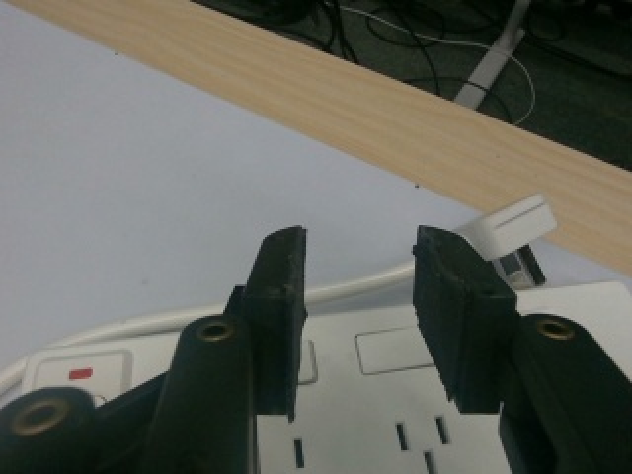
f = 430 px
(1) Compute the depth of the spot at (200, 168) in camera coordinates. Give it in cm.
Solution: 21.7 centimetres
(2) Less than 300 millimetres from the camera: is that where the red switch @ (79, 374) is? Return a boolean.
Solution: true
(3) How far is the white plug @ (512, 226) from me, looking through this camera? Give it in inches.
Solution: 6.4 inches
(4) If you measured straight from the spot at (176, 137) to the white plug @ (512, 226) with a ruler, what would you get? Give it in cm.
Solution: 17.1 centimetres
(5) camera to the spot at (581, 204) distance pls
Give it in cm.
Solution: 24.4 centimetres
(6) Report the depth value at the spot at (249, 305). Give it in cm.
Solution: 7.3 centimetres
